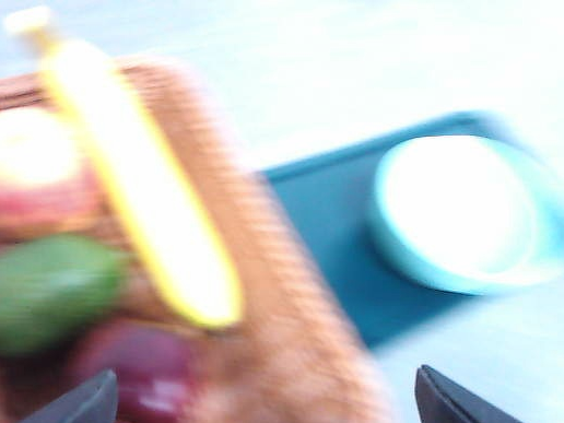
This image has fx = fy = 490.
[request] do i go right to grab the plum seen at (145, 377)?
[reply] No.
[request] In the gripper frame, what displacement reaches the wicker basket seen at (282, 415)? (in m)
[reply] Go 0.007m to the right, 0.114m down and 0.134m forward.
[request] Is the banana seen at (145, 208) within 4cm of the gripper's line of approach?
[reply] No.
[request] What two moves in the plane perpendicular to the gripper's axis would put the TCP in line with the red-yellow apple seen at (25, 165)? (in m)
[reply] Shift 0.127m to the left and 0.028m up.
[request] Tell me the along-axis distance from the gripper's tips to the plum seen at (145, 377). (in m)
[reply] I'd say 0.088m.
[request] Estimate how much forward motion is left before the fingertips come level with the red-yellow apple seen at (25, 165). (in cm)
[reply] Close to 15.5cm.
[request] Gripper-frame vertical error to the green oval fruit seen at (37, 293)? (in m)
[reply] Shift 0.027m down.
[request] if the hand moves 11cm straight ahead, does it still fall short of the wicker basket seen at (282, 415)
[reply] Yes.
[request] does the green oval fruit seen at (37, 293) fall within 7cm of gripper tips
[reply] No.
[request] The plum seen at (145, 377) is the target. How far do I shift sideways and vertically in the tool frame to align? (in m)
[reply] Aligning the claw with the plum seen at (145, 377) in gripper coordinates takes 0.056m to the left and 0.056m down.
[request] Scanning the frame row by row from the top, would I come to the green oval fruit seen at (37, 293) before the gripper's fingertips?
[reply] Yes.
